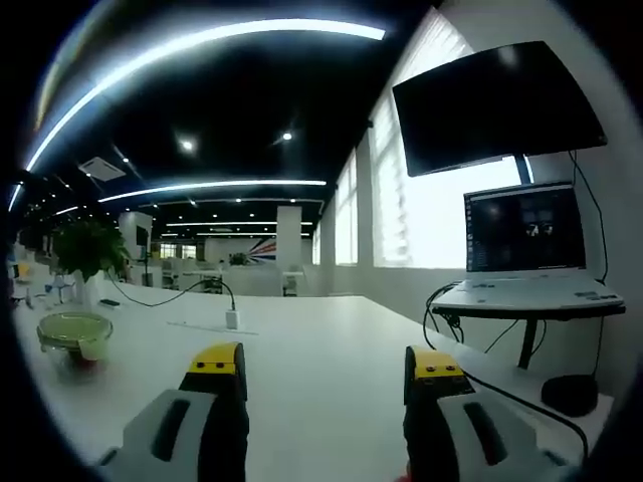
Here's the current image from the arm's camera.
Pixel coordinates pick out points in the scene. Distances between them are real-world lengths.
Query: dist pixel [377, 196] to pixel [384, 78]?
Result: 138 cm.
Query: How do pixel [513, 290] and pixel [410, 269] compare, which is closer to the camera?
Result: Pixel [513, 290].
Query: Are the camera and pixel [157, 306] separated by more than 40 cm? True or false?
Result: True.
Query: How far away from the viewer does pixel [346, 270] sit?
Result: 330 cm.
Query: please estimate depth for pixel [377, 196]
Result: 215 cm.
Query: How far from pixel [513, 290] is pixel [420, 311]?
Result: 106 cm.
